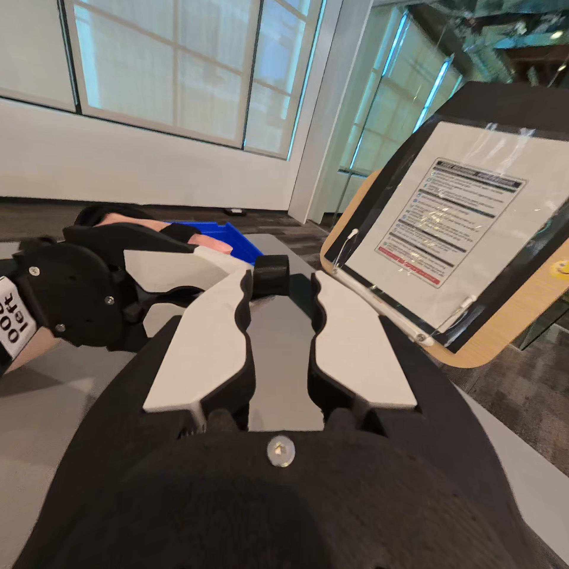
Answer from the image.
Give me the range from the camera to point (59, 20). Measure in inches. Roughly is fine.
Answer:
About 67 in
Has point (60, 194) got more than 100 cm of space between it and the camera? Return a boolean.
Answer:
True
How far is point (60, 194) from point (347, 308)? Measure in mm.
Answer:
About 2997 mm
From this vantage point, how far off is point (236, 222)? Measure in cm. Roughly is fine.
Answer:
About 298 cm
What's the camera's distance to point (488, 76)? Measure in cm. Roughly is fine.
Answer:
About 402 cm
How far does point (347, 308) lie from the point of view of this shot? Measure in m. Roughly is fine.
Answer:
About 0.10 m
